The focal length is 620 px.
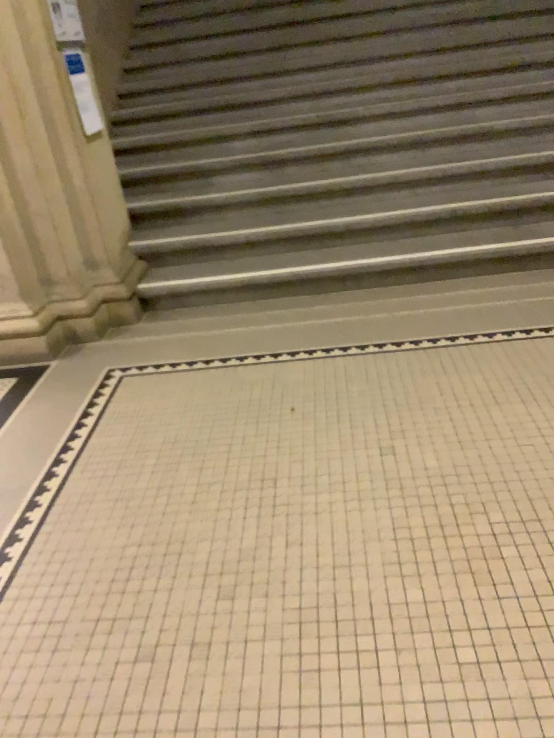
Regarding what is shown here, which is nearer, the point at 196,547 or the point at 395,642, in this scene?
the point at 395,642

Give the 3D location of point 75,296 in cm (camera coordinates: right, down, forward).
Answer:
(-105, -34, 325)

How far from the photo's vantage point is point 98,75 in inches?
142

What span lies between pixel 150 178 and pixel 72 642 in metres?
3.24

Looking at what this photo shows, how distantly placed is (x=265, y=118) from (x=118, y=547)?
344 centimetres

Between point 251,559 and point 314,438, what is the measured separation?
0.60m

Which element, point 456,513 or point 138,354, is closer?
point 456,513

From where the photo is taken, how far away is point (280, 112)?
174 inches

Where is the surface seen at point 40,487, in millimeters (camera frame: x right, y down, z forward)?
(-825, 443, 2170)

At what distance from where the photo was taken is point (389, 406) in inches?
92.5

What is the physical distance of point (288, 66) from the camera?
462 cm

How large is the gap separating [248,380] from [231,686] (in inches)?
55.9

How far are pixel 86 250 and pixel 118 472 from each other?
1535mm

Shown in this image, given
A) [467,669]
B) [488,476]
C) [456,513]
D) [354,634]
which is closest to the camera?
[467,669]

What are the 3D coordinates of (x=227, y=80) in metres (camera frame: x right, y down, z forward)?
(-0.36, -2.10, 4.62)

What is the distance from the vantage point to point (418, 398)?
237 centimetres

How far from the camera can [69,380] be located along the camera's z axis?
2898 mm

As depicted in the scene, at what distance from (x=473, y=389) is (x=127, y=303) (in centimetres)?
197

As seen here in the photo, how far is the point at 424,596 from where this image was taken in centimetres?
155

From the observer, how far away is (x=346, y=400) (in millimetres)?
2426

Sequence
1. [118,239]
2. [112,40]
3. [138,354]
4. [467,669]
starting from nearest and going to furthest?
[467,669] < [138,354] < [118,239] < [112,40]

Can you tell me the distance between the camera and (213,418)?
96.2 inches

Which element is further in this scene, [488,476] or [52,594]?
[488,476]
